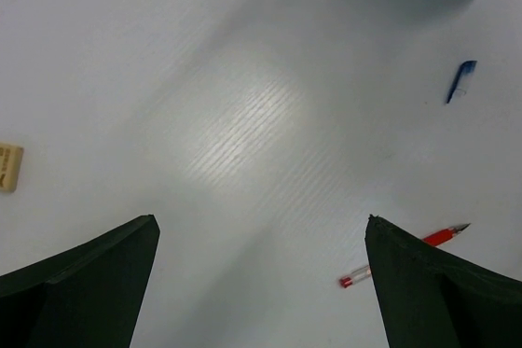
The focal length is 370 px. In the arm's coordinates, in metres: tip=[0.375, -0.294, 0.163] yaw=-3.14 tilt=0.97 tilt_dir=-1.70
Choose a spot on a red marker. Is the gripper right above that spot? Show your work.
Red marker: at (446, 234)
Spot straight below the gripper: (229, 218)
Gap right in the picture ≈ 0.199 m
Gap up in the picture ≈ -0.018 m
Picture right, in the arm's axes = (cos(yaw), sin(yaw)) = (cos(-3.14), sin(-3.14)) = (-1.000, -0.002)
Picture up, in the arm's axes = (-sin(yaw), cos(yaw)) = (0.002, -1.000)
Move = gap right · picture right + gap up · picture up = 0.199 · (-1.000, -0.002) + (-0.018) · (0.002, -1.000) = (-0.199, 0.018) m
Target = tip + move = (0.375, -0.294) + (-0.199, 0.018) = (0.176, -0.276) m
Length of the move = √((-0.199)² + 0.018²) = 0.200 m
Lined up (within 0.02 m)? 0.200 ≥ 0.02, so no
